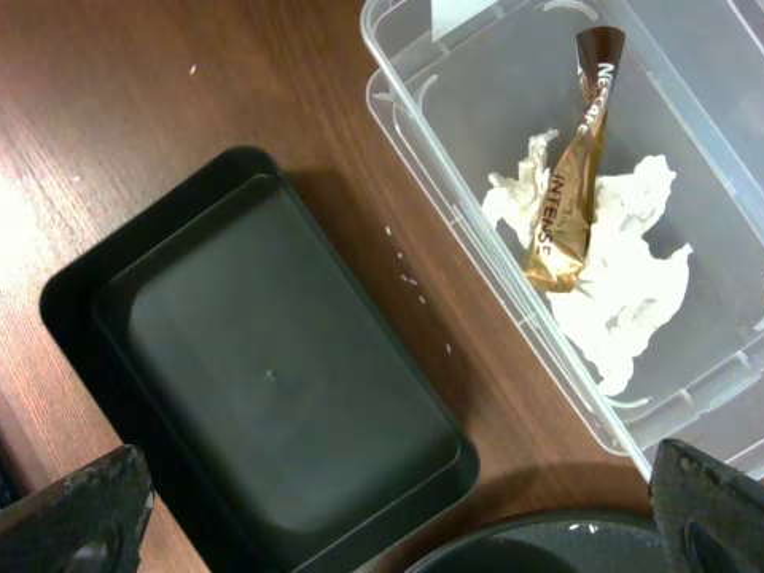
* **TCP advance needed to reach the white tissue at column 624, row 301:** 23.1 centimeters
* **the shallow black tray at column 250, row 374 left/right from fingers:** Left: 11.1 centimeters
* **the brown stick packet at column 554, row 263 lateral offset from jaws:** Right: 9.6 centimeters
* **the white tissue at column 624, row 301 left-right relation to gripper:** Right
* **the brown stick packet at column 554, row 263 forward separation from the jaw tips along the tool axis:** 23.7 centimeters
